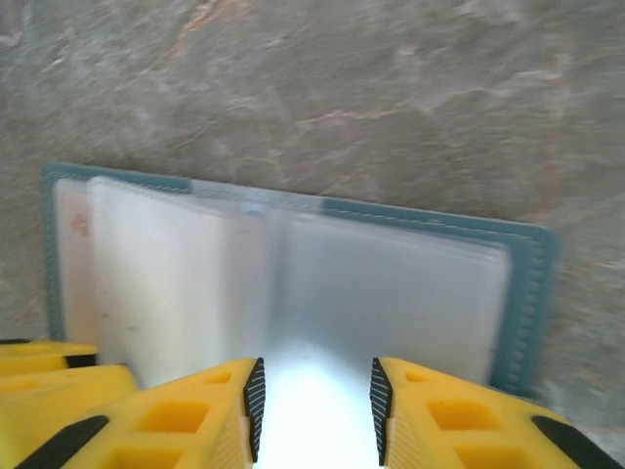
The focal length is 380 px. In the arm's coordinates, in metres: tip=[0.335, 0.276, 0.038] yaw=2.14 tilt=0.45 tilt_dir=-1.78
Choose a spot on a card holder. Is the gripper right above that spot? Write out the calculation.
Card holder: pixel (532, 294)
Where the gripper would land: (330, 356)
Offset right in the image ≈ 0.050 m
Offset up in the image ≈ 0.019 m
Image right, in the arm's axes = (cos(yaw), sin(yaw)) = (cos(2.14), sin(2.14)) = (-0.539, 0.842)
Image up, in the arm's axes = (-sin(yaw), cos(yaw)) = (-0.842, -0.539)
Move = offset right * image right + offset up * image up = 0.050 * (-0.539, 0.842) + 0.019 * (-0.842, -0.539) = (-0.043, 0.032) m
Target = tip + move = (0.335, 0.276) + (-0.043, 0.032) = (0.292, 0.308) m
Distance to move = sqrt((-0.043)^2 + 0.032^2) = 0.054 m
Lined up (within 0.02 m)? 0.054 >= 0.02, so no
